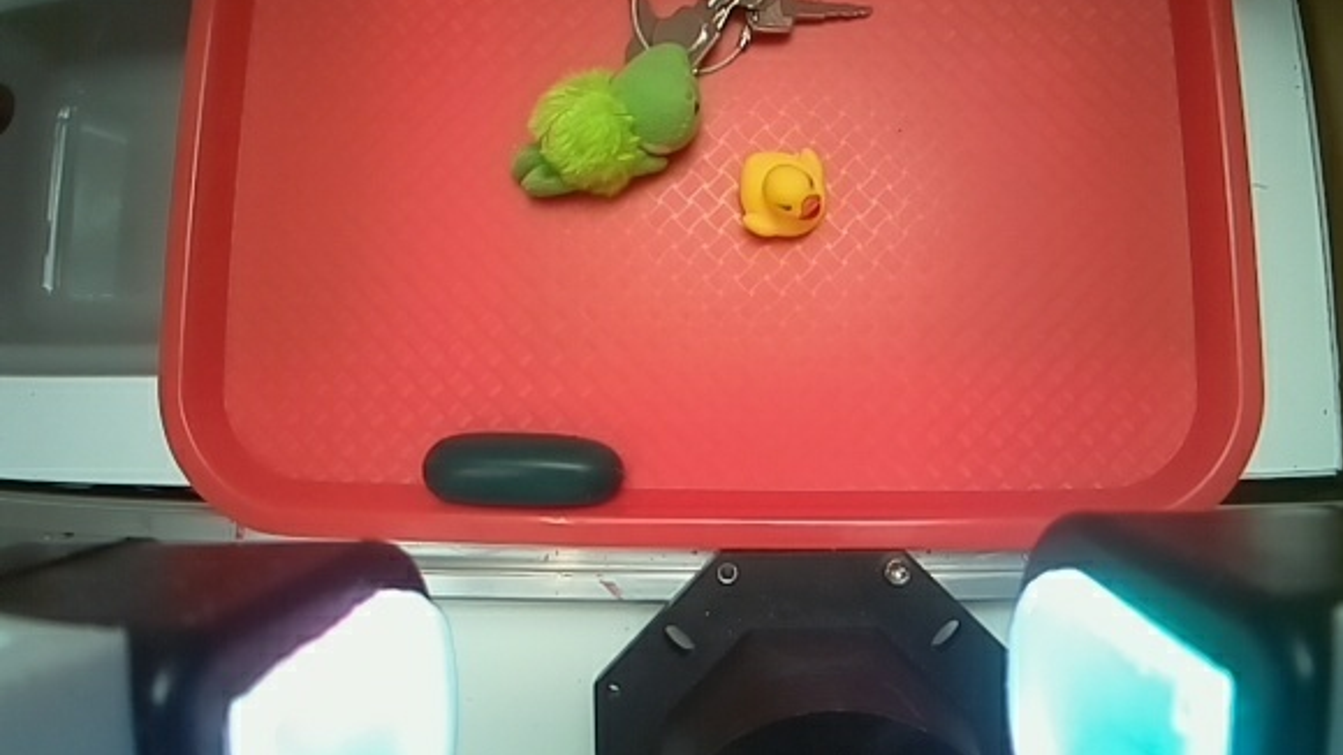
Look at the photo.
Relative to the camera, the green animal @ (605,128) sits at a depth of 27cm.
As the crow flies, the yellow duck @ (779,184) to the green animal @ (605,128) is 6cm.
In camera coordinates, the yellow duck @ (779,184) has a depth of 27cm.
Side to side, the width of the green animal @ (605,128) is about 4cm.
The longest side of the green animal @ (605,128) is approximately 7cm.
